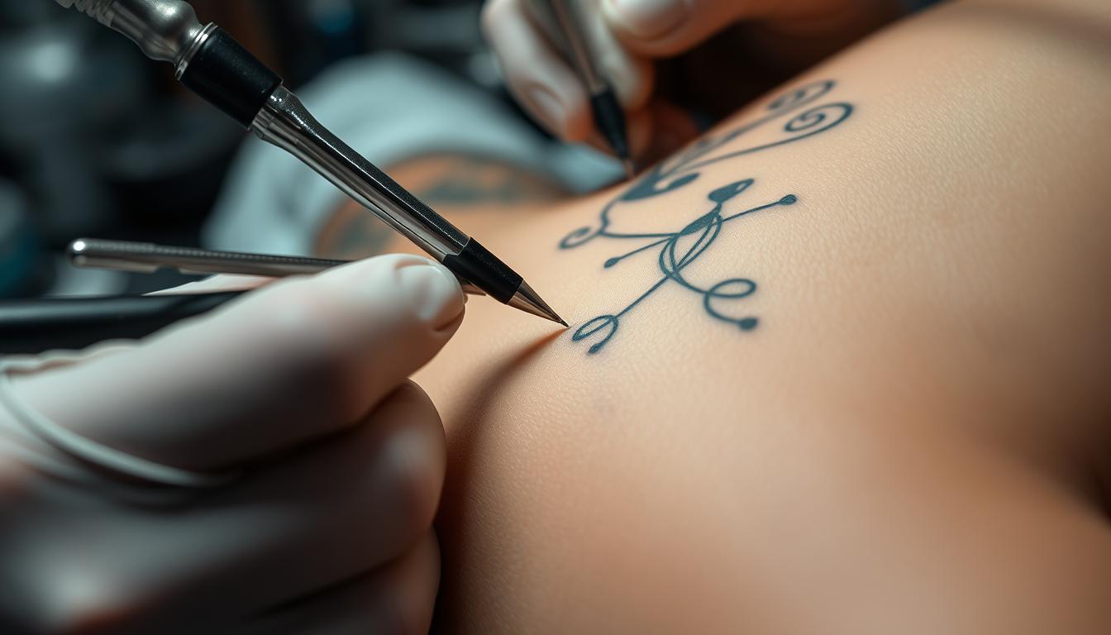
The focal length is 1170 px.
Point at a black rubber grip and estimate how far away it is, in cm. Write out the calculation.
Location: (230, 77)
Edge pixels: (197, 50), (264, 103)
Apparent size = √((264 − 197)² + (103 − 50)²) = 85 px
True size ≈ 1.9 cm
Depth = focal length × true size / apparent size = 1170 × 1.9 / 85 = 26.2 cm
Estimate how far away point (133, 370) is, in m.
0.243
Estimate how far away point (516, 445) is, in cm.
28.0
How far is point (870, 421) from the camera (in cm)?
25.4
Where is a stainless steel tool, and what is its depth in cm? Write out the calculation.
Location: (197, 261)
Edge pixels: (68, 251), (484, 292)
Apparent size = √((484 − 68)² + (292 − 251)²) = 418 px
True size ≈ 9.3 cm
Depth = focal length × true size / apparent size = 1170 × 9.3 / 418 = 26.0 cm
